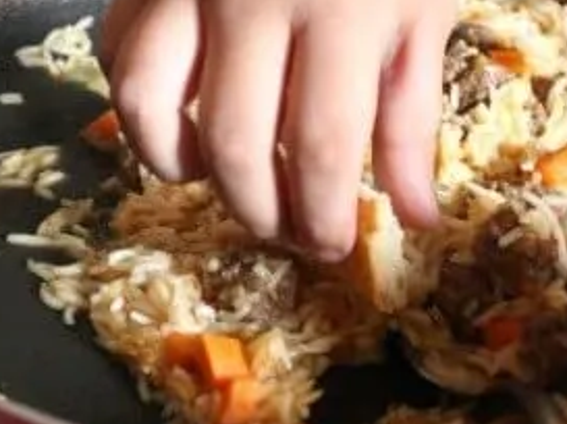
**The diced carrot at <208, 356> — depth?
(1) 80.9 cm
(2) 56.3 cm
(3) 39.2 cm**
(2) 56.3 cm

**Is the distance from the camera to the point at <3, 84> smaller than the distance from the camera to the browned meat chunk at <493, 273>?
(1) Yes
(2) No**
(2) No

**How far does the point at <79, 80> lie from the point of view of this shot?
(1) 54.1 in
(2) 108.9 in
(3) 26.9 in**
(3) 26.9 in

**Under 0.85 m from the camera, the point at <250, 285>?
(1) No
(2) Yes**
(2) Yes

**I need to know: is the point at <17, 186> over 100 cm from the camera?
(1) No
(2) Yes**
(1) No

